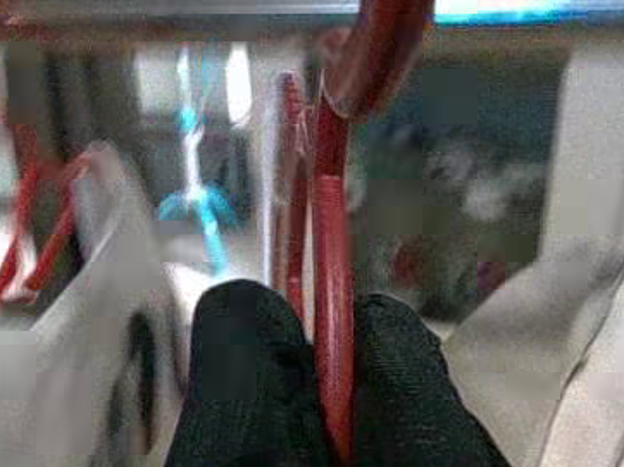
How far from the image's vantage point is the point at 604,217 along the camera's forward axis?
694mm

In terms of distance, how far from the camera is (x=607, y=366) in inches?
9.30

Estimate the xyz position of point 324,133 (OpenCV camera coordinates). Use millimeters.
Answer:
(1, -10, 72)

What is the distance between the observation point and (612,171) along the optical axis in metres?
0.667

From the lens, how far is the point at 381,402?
69 millimetres

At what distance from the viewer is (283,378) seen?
71mm

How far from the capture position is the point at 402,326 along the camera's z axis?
0.081 meters

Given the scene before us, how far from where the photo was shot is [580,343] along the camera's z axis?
254 mm

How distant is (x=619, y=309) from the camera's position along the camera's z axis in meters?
0.243

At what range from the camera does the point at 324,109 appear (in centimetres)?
7.4
